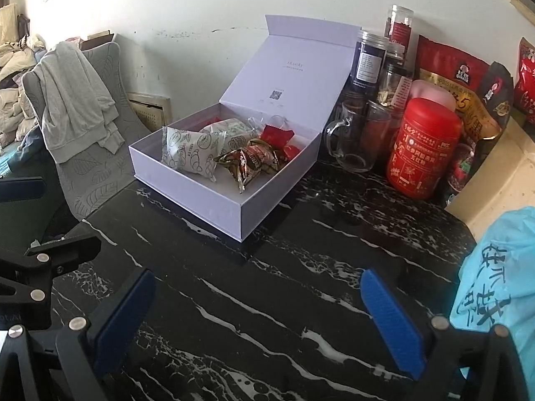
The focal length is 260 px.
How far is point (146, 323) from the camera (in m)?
0.214
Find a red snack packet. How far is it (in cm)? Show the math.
Pixel: (275, 136)
Endpoints: (263, 129), (288, 141)
Span in pixels = sqrt((288 - 263)**2 + (141 - 129)**2) = 28 px
True span ~ 4.3 cm
Distance = focal length * true span / span in pixels = 260 * 4.3 / 28 = 39.9 cm
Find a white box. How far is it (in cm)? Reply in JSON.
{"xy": [296, 74], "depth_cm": 45.7}
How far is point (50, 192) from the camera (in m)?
0.827
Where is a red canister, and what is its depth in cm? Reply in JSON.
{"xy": [429, 131], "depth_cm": 30.6}
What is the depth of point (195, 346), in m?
0.203
